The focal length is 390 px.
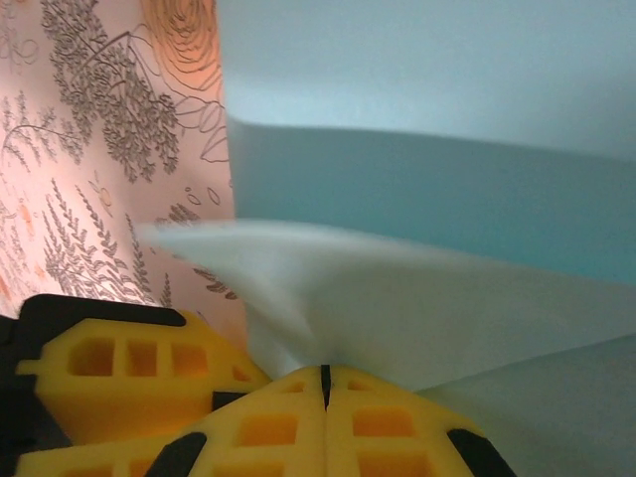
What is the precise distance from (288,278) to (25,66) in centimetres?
16.0

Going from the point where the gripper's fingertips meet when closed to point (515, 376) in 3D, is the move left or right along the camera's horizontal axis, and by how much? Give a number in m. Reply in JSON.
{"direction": "right", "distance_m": 0.032}

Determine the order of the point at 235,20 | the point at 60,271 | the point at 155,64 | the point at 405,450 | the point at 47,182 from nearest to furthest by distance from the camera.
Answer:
the point at 405,450
the point at 235,20
the point at 155,64
the point at 47,182
the point at 60,271

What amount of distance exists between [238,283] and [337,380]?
0.041 metres

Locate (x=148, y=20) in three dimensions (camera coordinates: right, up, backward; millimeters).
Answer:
(-45, 57, -101)

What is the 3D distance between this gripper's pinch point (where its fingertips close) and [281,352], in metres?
0.019

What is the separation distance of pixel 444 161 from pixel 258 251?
5.2cm

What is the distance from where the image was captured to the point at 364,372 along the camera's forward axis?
0.087 meters

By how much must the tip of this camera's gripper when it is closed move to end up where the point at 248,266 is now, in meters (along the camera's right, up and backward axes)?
(-0.020, 0.028, -0.009)

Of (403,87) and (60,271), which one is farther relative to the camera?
(60,271)

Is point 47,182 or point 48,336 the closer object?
point 48,336

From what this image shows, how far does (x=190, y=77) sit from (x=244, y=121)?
0.023m

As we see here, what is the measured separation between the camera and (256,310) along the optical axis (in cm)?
10.7

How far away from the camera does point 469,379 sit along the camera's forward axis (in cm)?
7.2

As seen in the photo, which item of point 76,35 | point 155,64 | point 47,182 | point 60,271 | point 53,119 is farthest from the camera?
point 60,271

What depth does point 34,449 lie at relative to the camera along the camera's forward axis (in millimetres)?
97

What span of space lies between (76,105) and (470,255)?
0.494 ft

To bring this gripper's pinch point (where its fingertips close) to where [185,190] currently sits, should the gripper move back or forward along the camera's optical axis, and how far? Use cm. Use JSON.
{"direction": "forward", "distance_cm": 2.1}

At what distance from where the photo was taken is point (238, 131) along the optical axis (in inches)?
3.57

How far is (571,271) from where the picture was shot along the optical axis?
0.056 m

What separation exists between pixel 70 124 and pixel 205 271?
0.090 metres

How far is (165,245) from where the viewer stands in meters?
0.130

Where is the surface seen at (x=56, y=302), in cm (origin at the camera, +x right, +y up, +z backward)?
(-6.6, -1.6, -9.6)

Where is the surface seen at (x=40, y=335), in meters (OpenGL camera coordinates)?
(-0.065, -0.022, -0.089)

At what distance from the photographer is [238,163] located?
9.5cm

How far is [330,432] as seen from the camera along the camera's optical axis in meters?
0.062
